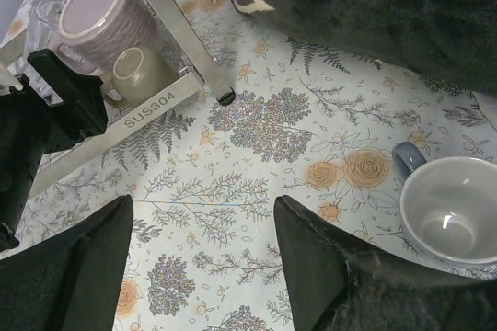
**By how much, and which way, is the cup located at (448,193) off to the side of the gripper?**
192 mm to the right

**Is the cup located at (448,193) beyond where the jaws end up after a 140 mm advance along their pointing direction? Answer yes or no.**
No

